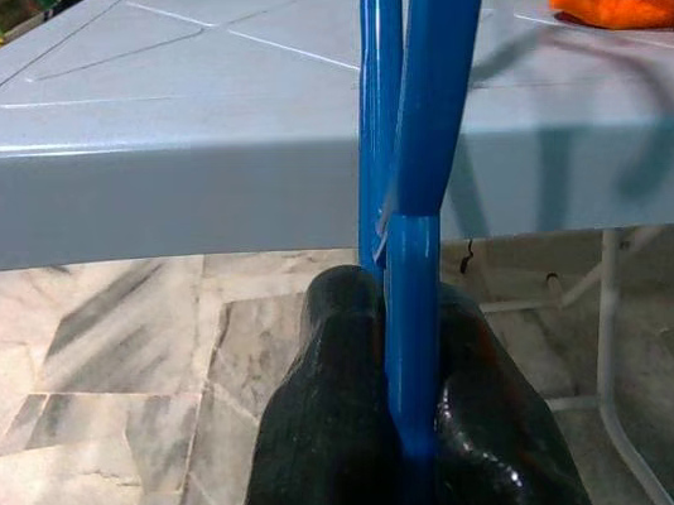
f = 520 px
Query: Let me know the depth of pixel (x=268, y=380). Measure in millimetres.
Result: 1003 mm
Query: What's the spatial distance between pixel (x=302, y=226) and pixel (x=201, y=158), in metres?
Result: 0.03 m
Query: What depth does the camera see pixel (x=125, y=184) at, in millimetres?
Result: 149 mm
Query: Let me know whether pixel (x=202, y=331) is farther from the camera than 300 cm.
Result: no
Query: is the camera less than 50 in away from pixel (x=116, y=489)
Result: yes
